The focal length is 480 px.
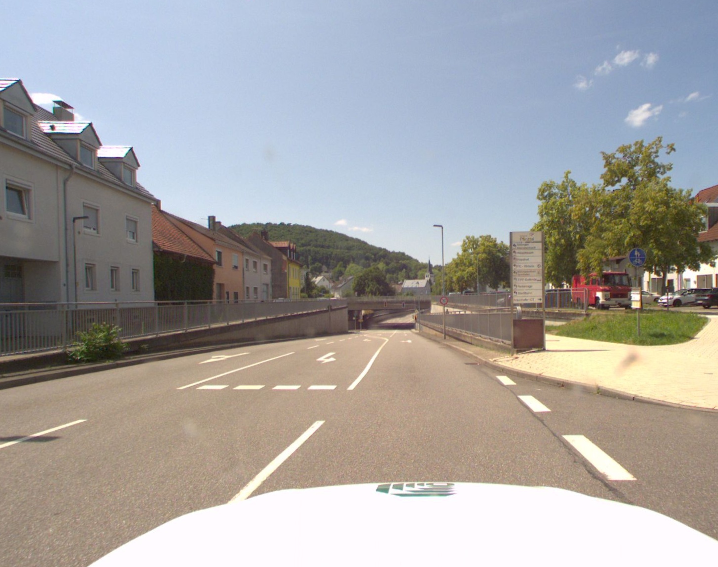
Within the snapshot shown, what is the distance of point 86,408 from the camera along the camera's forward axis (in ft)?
26.5

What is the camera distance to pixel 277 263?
247 ft

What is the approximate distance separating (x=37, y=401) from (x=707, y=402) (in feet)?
36.0

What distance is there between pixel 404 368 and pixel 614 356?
18.1 ft

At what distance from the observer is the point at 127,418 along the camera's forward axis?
23.5ft

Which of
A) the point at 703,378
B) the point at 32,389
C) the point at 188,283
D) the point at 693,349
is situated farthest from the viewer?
the point at 188,283

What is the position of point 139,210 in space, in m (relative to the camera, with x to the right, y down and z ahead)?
(-12.84, -4.23, 30.34)

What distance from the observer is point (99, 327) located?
1530 centimetres

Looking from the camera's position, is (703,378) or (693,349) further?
(693,349)

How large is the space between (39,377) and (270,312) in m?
23.4

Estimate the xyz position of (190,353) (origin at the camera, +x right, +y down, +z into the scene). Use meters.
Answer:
(-6.27, 2.68, 18.98)

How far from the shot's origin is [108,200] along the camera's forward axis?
27.1m

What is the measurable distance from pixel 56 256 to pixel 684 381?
24.3 meters

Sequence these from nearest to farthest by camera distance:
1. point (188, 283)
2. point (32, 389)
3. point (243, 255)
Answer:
point (32, 389) → point (188, 283) → point (243, 255)

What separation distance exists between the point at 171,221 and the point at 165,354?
28442 mm

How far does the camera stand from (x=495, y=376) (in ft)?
36.6

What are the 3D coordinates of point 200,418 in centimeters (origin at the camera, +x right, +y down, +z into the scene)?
(-220, 191, 707)

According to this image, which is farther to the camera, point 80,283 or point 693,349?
point 80,283

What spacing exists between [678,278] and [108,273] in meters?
48.0

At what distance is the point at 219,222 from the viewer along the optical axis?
6005 cm

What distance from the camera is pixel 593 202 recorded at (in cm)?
2427

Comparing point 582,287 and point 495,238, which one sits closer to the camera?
point 582,287

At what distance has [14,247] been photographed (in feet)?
66.8
